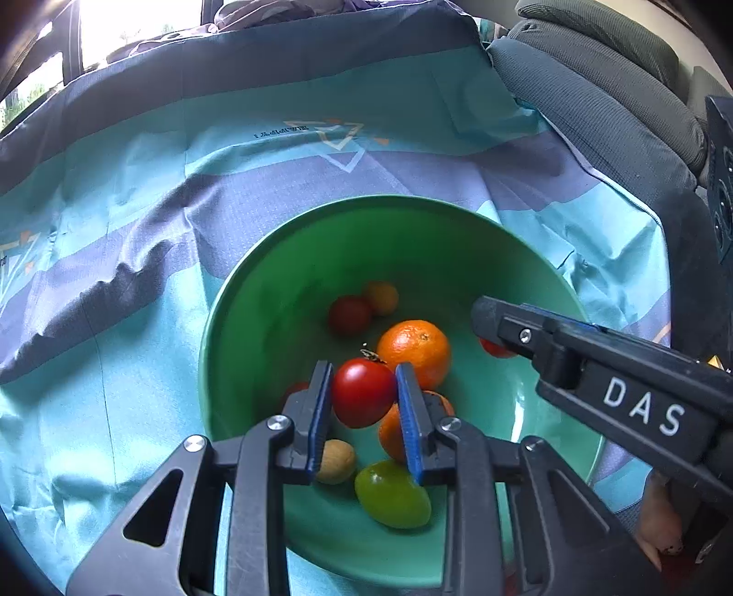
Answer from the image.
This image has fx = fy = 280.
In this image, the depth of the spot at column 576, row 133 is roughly 39.1 centimeters.
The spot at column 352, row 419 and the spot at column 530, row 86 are 74.0 centimeters apart.
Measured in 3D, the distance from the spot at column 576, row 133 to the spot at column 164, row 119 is 78.1 centimeters.
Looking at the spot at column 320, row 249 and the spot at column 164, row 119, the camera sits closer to the spot at column 320, row 249.
